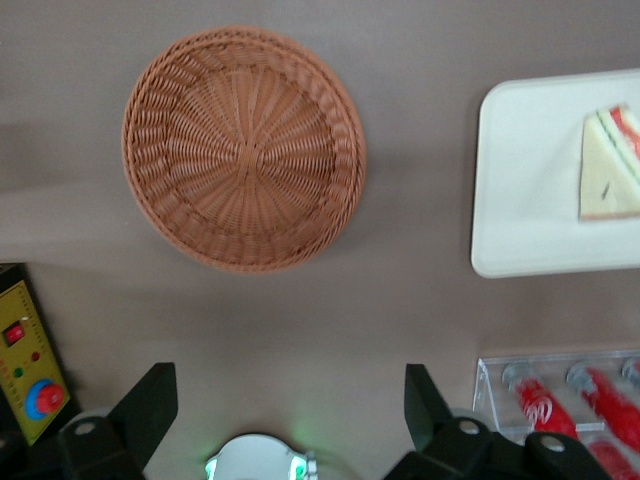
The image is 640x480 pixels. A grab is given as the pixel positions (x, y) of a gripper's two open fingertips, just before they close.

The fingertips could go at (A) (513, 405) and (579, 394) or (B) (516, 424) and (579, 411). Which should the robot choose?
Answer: B

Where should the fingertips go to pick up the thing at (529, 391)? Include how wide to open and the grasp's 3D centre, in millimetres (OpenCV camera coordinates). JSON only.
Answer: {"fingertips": [[515, 418], [579, 406]], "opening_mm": 88, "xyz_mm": [320, 239, 549]}

